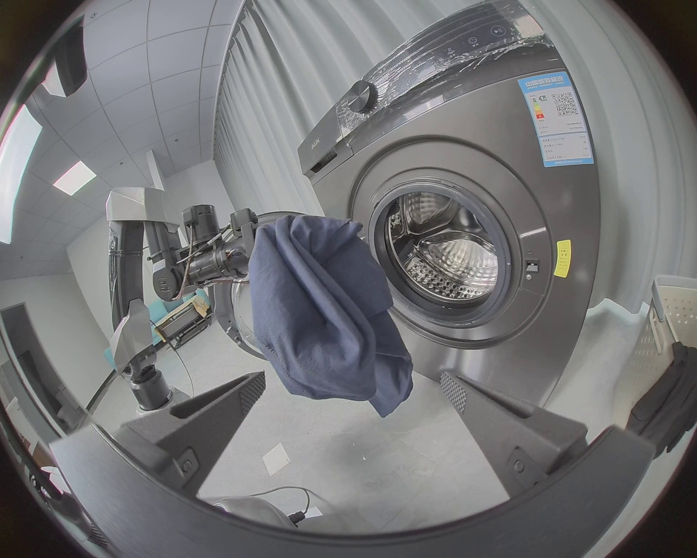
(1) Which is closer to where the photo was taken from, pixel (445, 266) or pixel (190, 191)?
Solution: Pixel (445, 266).
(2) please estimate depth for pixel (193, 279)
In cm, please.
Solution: About 24.6 centimeters.
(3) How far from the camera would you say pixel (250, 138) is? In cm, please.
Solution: About 159.2 centimeters.
